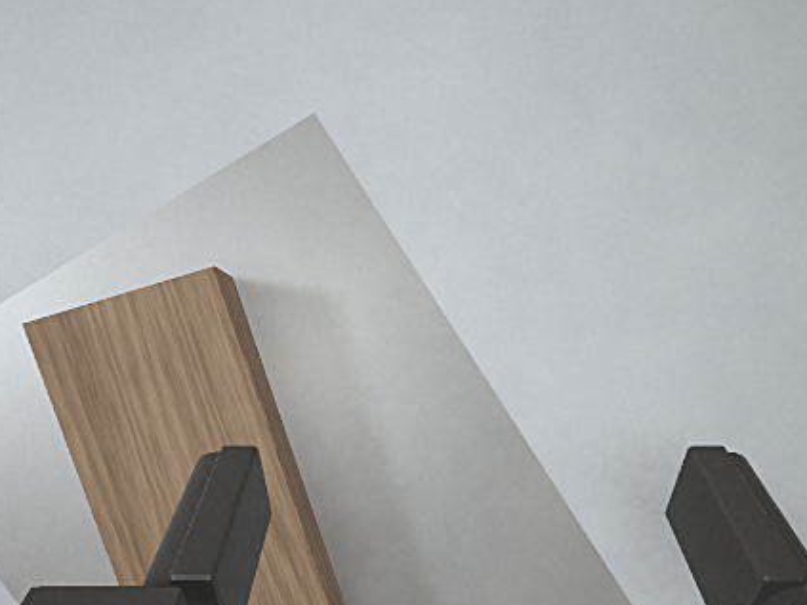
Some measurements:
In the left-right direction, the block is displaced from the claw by 10.2 centimeters left.
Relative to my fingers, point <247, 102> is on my left.
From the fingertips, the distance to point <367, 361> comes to 13.0 centimeters.
